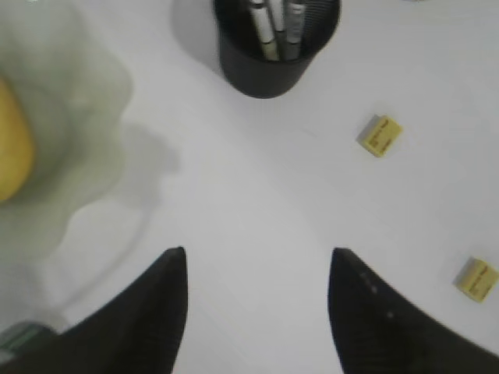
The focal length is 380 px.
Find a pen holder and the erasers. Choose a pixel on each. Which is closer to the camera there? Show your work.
Pen holder: pixel (277, 54), depth ≈ 30.5 cm
Erasers: pixel (379, 134), depth ≈ 33.9 cm
Comparison: 30.5 < 33.9
Closer: pen holder
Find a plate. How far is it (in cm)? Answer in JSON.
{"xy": [70, 118], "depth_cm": 32.7}
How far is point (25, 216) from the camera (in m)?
0.323
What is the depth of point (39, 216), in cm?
32.5
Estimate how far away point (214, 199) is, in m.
0.340
